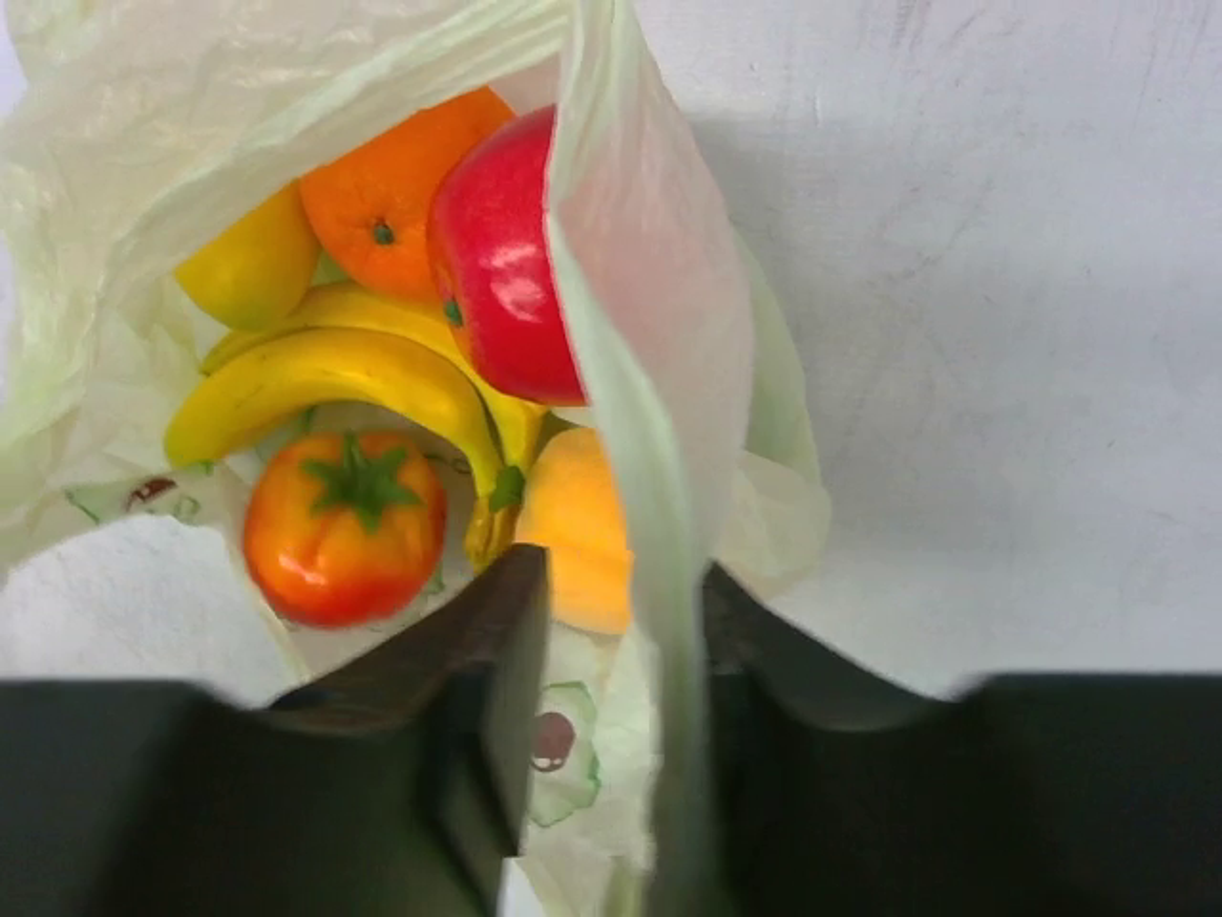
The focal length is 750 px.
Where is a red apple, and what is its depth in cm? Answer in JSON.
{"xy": [485, 218], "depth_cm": 17.9}
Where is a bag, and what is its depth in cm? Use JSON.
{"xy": [107, 209], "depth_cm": 18.8}
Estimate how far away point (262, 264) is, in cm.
24.4
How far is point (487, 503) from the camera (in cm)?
28.8
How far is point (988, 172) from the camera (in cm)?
26.6
